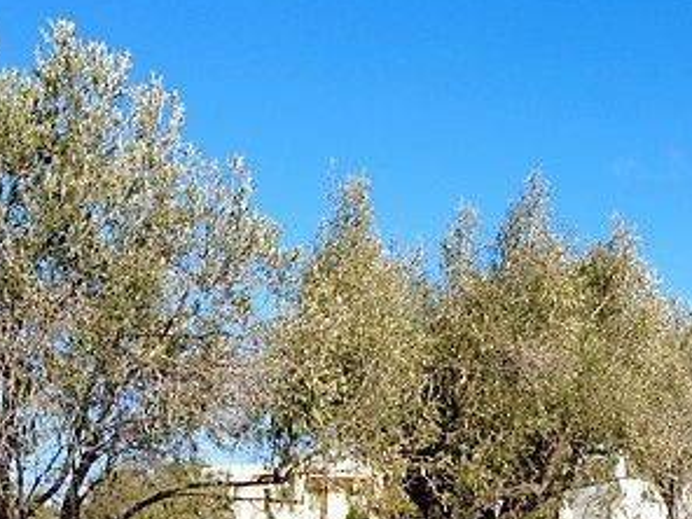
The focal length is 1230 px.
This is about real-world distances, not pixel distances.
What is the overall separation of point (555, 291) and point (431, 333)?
6.88 ft

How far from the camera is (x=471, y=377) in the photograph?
1918cm

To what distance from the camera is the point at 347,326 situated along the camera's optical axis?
16961mm

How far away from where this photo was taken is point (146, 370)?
43.2 ft

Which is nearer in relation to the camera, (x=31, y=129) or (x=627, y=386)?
(x=31, y=129)

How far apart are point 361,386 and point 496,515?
167 inches

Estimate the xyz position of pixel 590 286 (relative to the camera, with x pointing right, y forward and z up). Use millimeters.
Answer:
(4412, 21949, -488)

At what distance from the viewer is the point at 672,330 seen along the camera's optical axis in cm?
2943

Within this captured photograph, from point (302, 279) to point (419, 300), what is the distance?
12.9 ft

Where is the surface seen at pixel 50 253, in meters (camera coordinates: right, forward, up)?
(-2.88, 13.29, 0.04)

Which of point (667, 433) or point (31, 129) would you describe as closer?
point (31, 129)

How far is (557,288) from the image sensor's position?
19.7 meters

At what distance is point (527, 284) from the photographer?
20.0 m

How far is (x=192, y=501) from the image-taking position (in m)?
16.4

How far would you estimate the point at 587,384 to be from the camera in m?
19.2

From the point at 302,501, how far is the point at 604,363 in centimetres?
609

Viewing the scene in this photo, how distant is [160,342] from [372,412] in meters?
4.67

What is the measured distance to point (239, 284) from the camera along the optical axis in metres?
14.1

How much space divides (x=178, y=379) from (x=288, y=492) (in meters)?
3.19

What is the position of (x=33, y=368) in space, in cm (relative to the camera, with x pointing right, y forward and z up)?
(-294, 1284, -108)
